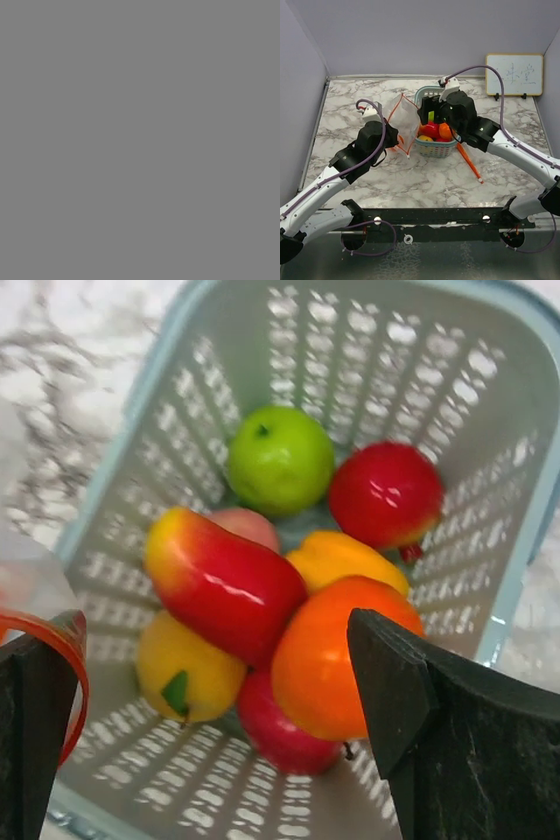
fingertips → the pale teal lattice basket at [527, 490]: 14.8 centimeters.
